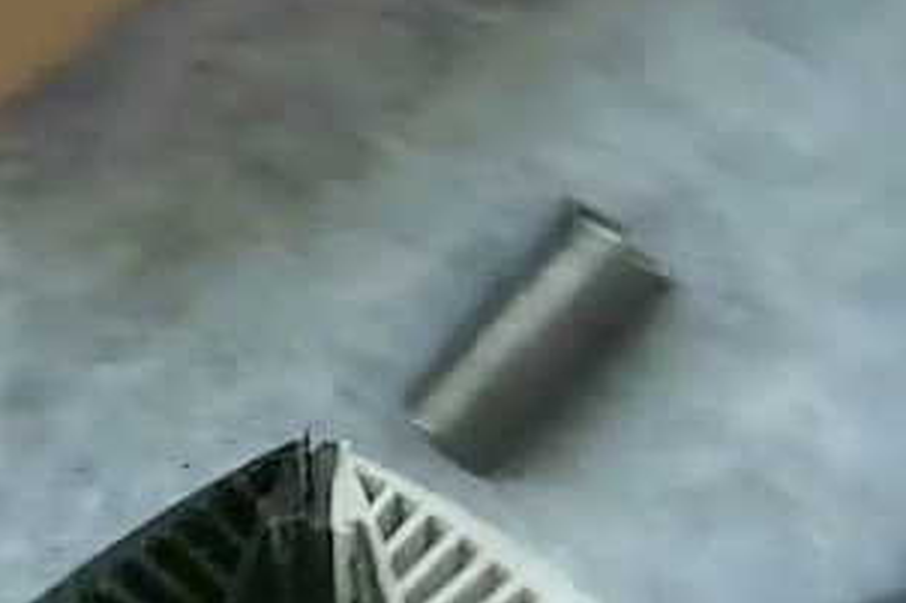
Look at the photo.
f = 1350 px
Depth of the dark sleeve at pixel (538, 337) from the viewer? Give it in cm. Leave out the unit.
=> 16.4
I'd like the real length of the dark sleeve at pixel (538, 337), please. Give it in cm. Leave out the unit.
=> 3.4
Looking at the dark sleeve at pixel (538, 337), how wide is it? Give it in cm. Leave out the unit.
=> 1.6
